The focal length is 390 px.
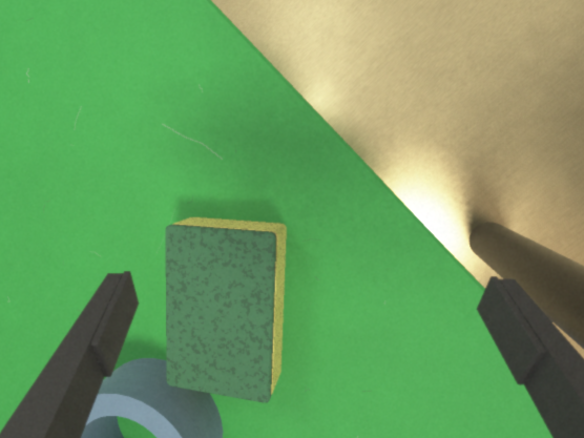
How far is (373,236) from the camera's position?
0.840 ft

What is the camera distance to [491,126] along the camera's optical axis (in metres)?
0.933

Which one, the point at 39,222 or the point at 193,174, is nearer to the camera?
the point at 193,174

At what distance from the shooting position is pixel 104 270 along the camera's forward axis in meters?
0.296

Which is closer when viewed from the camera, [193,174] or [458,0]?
[193,174]

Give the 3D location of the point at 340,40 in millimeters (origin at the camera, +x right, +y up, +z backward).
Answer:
(117, 434, -960)

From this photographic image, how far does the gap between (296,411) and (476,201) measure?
0.824m

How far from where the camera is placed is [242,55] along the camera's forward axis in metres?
0.253

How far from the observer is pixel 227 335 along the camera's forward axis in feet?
0.802

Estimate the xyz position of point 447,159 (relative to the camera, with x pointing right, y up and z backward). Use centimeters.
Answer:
(36.8, 14.3, -95.9)

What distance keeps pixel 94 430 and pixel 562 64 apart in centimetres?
106.9

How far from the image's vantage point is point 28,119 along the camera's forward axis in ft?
0.946

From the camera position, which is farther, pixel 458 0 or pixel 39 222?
pixel 458 0

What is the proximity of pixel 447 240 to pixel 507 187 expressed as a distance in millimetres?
178

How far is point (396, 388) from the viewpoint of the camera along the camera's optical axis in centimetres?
26.8

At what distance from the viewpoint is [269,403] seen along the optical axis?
28.7 cm

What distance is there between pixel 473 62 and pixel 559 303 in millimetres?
606
